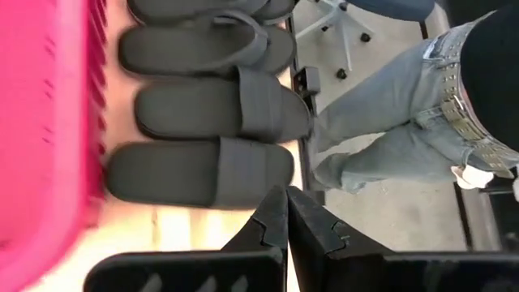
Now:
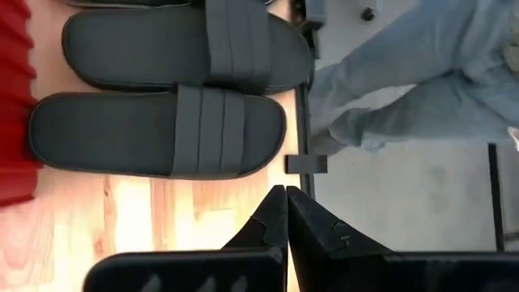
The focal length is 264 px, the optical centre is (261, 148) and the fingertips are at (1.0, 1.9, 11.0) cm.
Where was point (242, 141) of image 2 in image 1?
[264, 179]
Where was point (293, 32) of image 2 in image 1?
[297, 98]
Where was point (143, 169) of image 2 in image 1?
[190, 202]
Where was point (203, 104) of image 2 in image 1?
[237, 150]
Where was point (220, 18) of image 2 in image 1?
[249, 89]
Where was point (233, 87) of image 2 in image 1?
[256, 138]
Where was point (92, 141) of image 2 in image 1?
[151, 180]
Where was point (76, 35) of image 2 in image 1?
[144, 100]
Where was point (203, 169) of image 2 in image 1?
[235, 201]
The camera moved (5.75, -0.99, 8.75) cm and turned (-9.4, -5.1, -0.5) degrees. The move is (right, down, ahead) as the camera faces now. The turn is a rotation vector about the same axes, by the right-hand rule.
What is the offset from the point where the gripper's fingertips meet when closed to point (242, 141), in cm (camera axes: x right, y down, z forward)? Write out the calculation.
Same point in image 1: (264, 179)
Lens distortion: small
With the camera's turn undone = (264, 179) rotated by (9.4, 5.1, 0.5) degrees = (287, 136)
Parallax in x = 287 - 242 = 45 px
Pixels from centre = 287 - 261 = 26 px
Depth = (focal length * move right - pixels from centre * move ahead) / parallax = (264 * 5.75 - 26 * 8.75) / 45 = (1518 - 227.5) / 45 = 1290.5 / 45 = 28.7 cm
Right of the camera = (x - centre x) * depth / focal length = (242 - 261) * 28.7 / 264 = -2.1 cm
Down from the camera = (y - centre y) * depth / focal length = (141 - 148) * 28.7 / 264 = -0.8 cm
Offset = (right, down, depth) - fingertips = (-2.1, -0.8, 28.7) - (1.0, 1.9, 11.0) = (-3.1, -2.7, 17.7) cm
Between the fingers? no
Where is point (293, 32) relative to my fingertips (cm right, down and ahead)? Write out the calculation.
Same point in image 1: (297, 98)
Lens distortion: small
With the camera's turn undone = (297, 98) rotated by (9.4, 5.1, 0.5) degrees = (324, 50)
Parallax in x = 324 - 293 = 31 px
Pixels from centre = 324 - 261 = 63 px
Depth = (focal length * move right - pixels from centre * move ahead) / parallax = (264 * 5.75 - 63 * 8.75) / 31 = (1518 - 551.25) / 31 = 966.75 / 31 = 31.2 cm
Right of the camera = (x - centre x) * depth / focal length = (293 - 261) * 31.2 / 264 = 3.8 cm
Down from the camera = (y - centre y) * depth / focal length = (32 - 148) * 31.2 / 264 = -13.7 cm
Offset = (right, down, depth) - fingertips = (3.8, -13.7, 31.2) - (1.0, 1.9, 11.0) = (2.8, -15.6, 20.2) cm
Between the fingers? no
